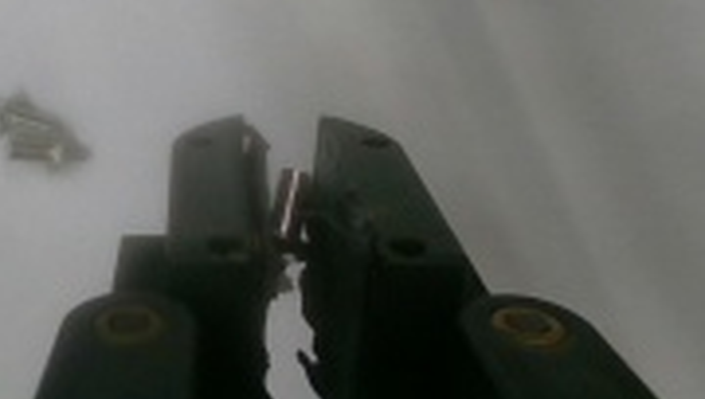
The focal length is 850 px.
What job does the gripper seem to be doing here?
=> Picking up a small shiny part
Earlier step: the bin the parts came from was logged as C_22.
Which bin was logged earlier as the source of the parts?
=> Bin C_22
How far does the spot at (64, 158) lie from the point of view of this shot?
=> 17.8 centimetres.
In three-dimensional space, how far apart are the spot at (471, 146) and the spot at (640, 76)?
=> 4.0 centimetres.
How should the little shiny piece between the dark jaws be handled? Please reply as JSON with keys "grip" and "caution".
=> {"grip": "close the jaws gently and keep the piece centred between them", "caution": "it is small and could slip or drop, so move slowly"}
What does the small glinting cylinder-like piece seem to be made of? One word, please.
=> Metal
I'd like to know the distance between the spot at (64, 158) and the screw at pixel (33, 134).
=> 0.9 centimetres.
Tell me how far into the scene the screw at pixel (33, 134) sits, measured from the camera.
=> 17.6 centimetres.
